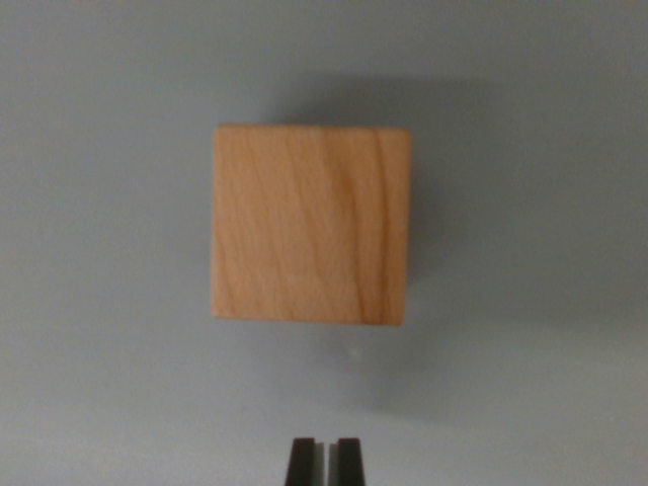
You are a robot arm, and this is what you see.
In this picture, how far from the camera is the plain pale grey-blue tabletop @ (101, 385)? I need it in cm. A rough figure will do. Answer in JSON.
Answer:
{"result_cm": 18}
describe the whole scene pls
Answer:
A single light-brown wooden block with visible grain sits on a plain grey surface, seen from above. Soft shadows fall around it, and two dark gripper fingertips show at the bottom edge. Nothing else is on the surface.
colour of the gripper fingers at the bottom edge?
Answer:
black
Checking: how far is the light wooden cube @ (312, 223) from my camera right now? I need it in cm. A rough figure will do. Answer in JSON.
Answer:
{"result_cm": 14}
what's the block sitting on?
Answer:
a plain, smooth surface
